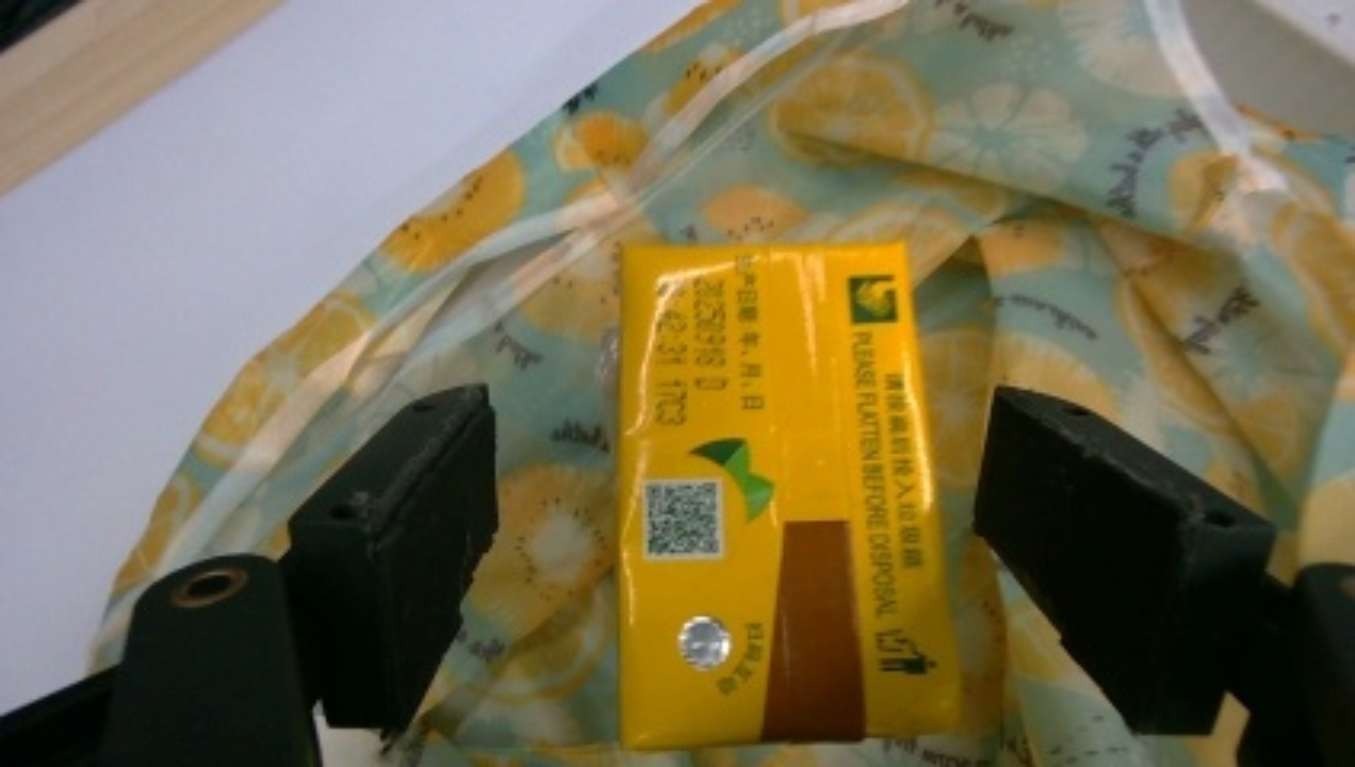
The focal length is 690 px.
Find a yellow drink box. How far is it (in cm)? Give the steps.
Location: (787, 634)
Endpoints: (619, 497), (933, 491)
Size in pixels = √((933 − 619)² + (497 − 491)²) = 314 px
Real size ≈ 3.9 cm
Depth = focal length × real size ÷ size in pixels = 690 × 3.9 ÷ 314 = 8.6 cm
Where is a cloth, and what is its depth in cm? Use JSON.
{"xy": [1008, 132], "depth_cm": 17.4}
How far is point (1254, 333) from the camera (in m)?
0.16
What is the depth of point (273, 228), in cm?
22.2
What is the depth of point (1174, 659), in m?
0.07
